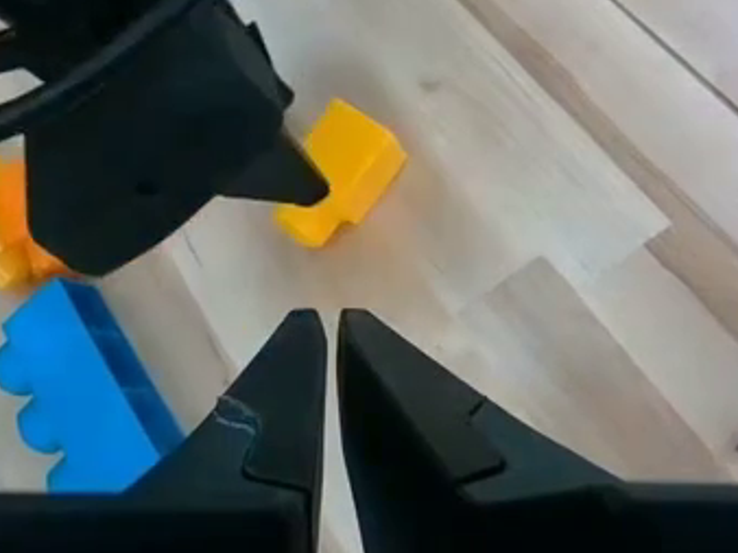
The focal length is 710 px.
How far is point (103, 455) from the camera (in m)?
0.301
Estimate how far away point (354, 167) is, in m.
0.287
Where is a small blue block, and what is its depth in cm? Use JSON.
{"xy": [94, 416], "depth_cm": 30.7}
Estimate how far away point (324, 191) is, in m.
0.252
